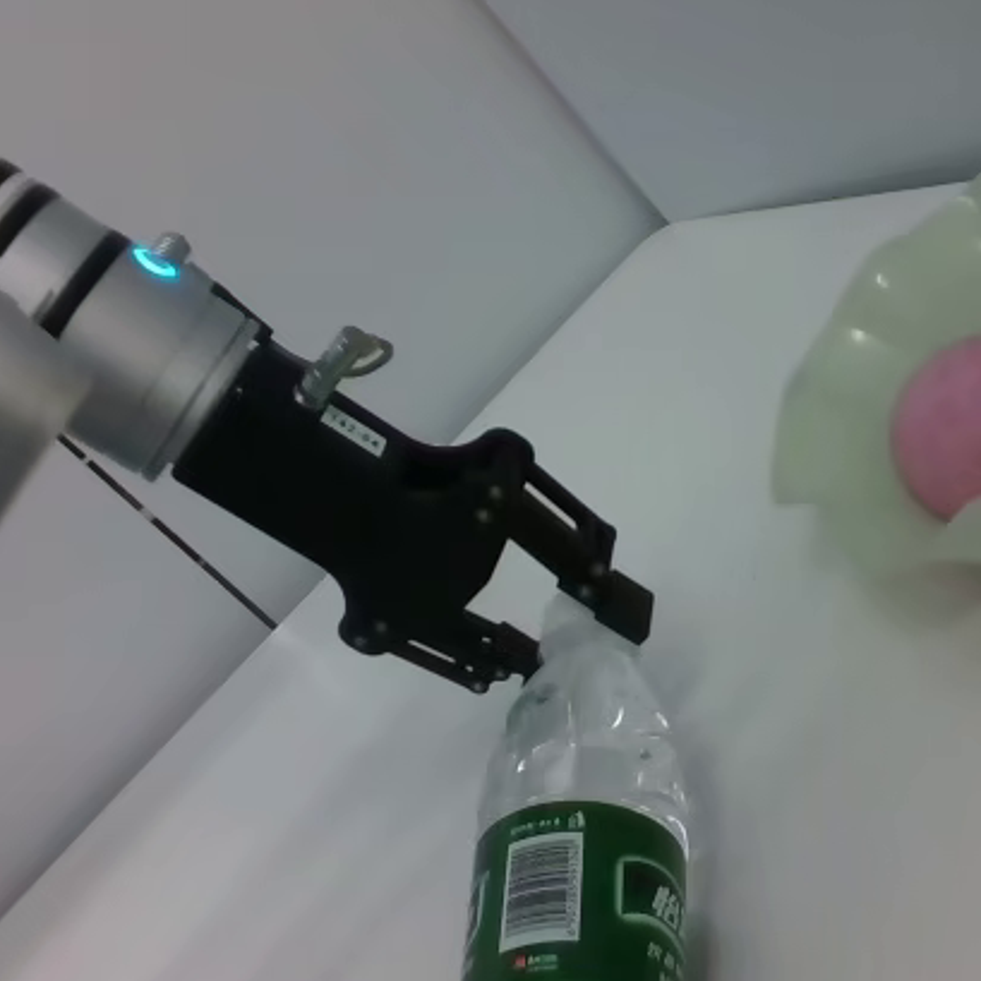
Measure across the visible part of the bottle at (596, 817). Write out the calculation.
Actual size ≈ 5.8 cm
Endpoints: (480, 817), (687, 817)
Apparent size = 687 − 480 = 207 px
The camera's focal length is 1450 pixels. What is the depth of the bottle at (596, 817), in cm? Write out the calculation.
Depth = focal length × actual size / apparent size = 1450 × 5.8 / 207 = 40.6 cm
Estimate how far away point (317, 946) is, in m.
0.553
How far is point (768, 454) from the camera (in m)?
0.602
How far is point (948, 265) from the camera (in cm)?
51.7
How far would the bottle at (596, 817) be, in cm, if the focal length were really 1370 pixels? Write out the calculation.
Depth = focal length × actual size / apparent size = 1370 × 5.8 / 207 = 38.4 cm
